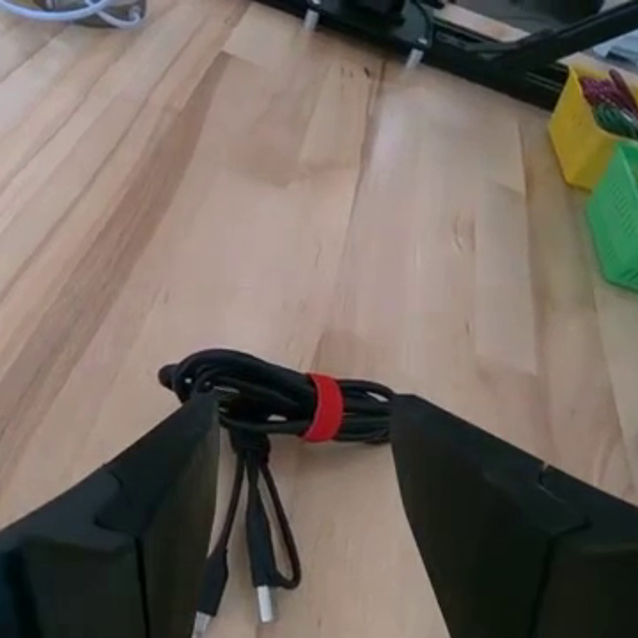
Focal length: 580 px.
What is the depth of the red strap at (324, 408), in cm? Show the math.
Actual size: about 2.8 cm
Edge pixels: (322, 439), (327, 376)
Size in the image = sqrt((327 - 322)^2 + (439 - 376)^2) = 63 px
Depth = focal length * actual size / size in the image = 580 * 2.8 / 63 = 25.8 cm
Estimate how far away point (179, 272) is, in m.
0.325
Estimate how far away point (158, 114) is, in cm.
41.0
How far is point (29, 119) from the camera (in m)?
0.371
